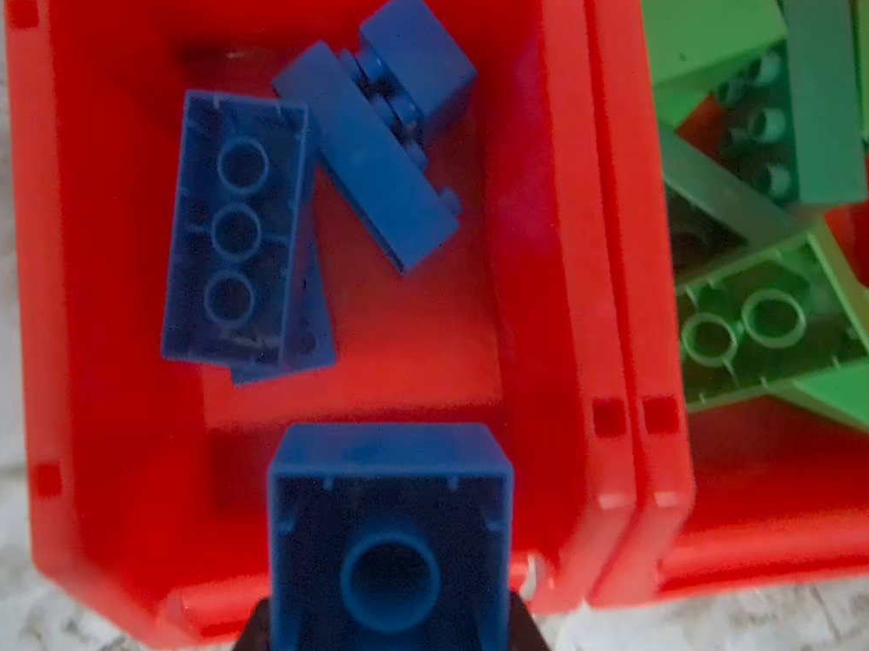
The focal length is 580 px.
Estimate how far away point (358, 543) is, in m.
0.07
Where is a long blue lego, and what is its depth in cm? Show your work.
Position in the image: (405, 212)
Edge pixels: (290, 63), (438, 247)
Size in pixels = √((438 − 290)² + (247 − 63)²) = 236 px
Real size ≈ 6.4 cm
Depth = focal length × real size / size in pixels = 580 × 6.4 / 236 = 15.7 cm
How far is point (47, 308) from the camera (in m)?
0.12
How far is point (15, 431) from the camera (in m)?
0.19
